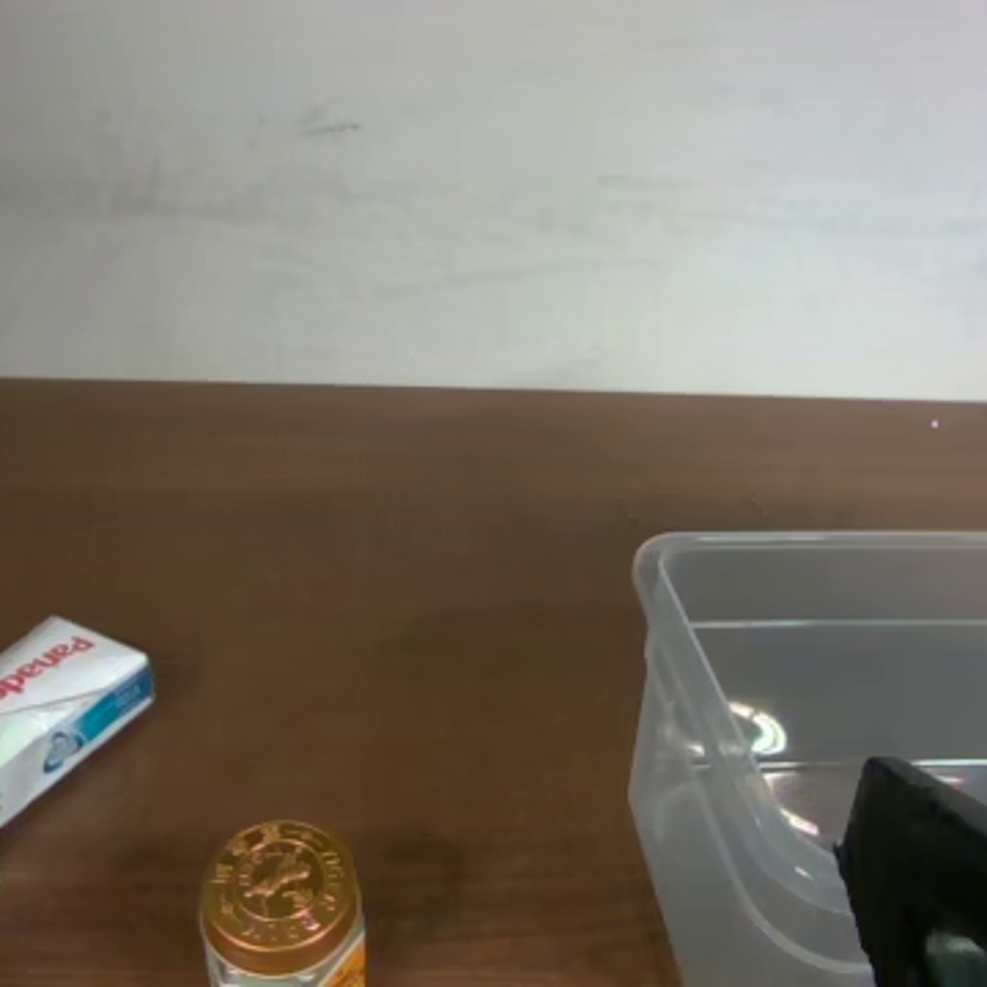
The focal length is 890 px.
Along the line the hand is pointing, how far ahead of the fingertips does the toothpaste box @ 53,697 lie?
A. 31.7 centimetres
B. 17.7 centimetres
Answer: B. 17.7 centimetres
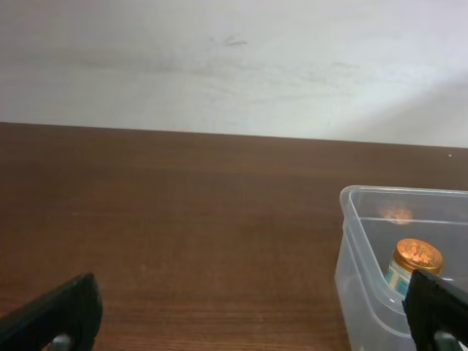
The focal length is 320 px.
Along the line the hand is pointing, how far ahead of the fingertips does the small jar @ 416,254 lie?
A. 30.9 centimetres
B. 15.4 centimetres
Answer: B. 15.4 centimetres
